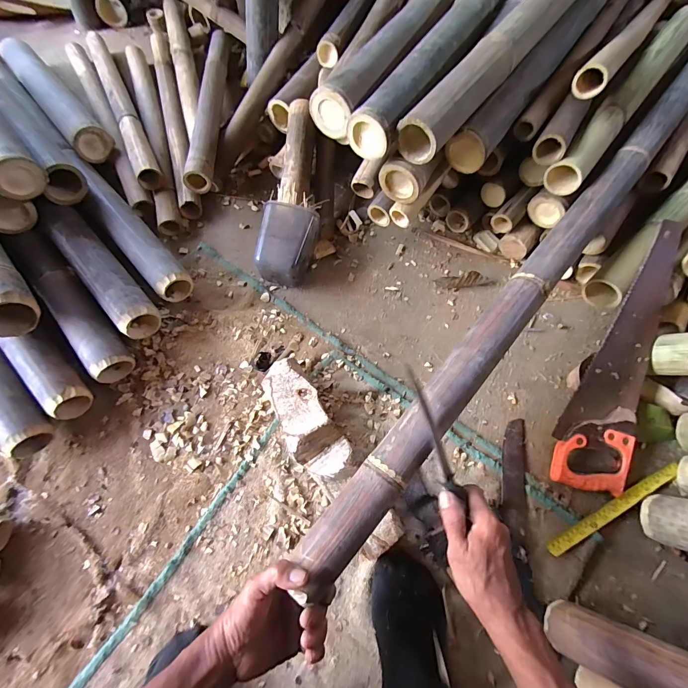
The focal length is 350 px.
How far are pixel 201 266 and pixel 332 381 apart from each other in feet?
1.20

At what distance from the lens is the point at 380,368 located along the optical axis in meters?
0.67

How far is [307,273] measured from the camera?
0.74 metres

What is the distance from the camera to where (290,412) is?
1.904ft

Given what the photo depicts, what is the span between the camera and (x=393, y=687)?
1.420 feet

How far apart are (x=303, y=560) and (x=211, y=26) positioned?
1.33 metres

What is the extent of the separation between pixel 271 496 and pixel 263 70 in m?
0.95

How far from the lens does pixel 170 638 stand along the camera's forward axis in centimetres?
49.0

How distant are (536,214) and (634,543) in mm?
602

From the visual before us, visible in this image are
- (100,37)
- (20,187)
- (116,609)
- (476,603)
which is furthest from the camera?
(100,37)

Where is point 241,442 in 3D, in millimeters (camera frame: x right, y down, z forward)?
(-174, 169, 604)

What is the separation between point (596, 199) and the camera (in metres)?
0.61

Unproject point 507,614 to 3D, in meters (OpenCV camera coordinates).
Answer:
(0.168, 0.279, 0.364)

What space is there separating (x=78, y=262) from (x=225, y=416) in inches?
14.77

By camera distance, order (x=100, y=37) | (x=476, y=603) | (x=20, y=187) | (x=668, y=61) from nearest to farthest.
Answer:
1. (x=476, y=603)
2. (x=20, y=187)
3. (x=668, y=61)
4. (x=100, y=37)

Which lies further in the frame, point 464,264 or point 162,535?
point 464,264

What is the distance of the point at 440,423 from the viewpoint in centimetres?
46.2

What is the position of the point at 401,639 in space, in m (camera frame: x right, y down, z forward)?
(0.076, 0.389, 0.465)

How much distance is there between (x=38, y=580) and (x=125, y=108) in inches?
37.16

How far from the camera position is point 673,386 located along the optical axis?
0.64 m

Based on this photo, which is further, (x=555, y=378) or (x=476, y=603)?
(x=555, y=378)

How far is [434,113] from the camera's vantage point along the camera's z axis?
529 mm

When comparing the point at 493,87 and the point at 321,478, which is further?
the point at 493,87
